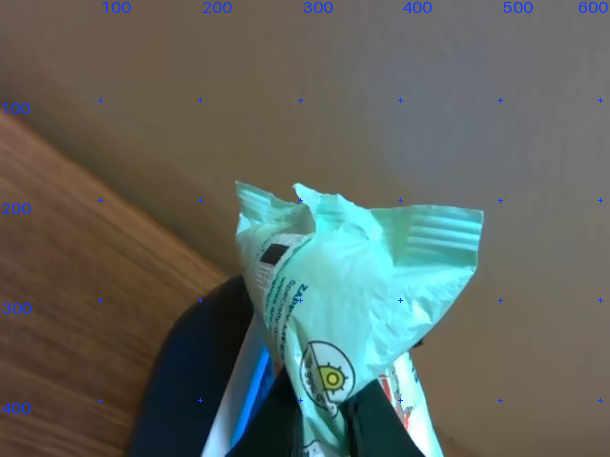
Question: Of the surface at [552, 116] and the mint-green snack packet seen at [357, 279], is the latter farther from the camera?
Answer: No.

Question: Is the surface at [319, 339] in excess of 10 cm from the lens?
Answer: No.

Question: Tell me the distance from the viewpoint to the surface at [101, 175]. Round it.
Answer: 21 cm.

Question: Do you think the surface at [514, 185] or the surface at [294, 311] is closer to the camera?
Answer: The surface at [294, 311].

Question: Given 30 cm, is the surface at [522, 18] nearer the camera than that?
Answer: Yes.

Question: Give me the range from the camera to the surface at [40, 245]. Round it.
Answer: 17 cm.

